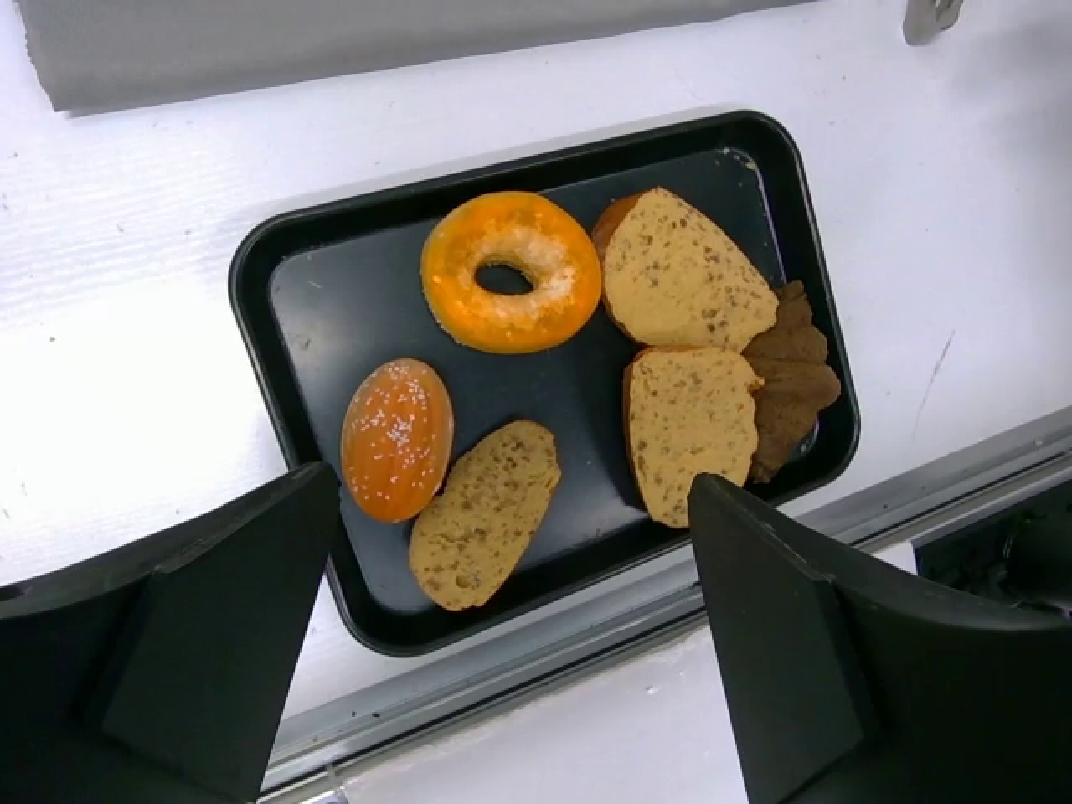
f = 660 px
Where should a robot be, right or left of the black tray @ (325, 283), to pull it away from the side edge of the picture it's nearest?
Right.

Reading the image from its top edge downward, does the orange bun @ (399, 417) come before the donut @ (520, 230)?
No.

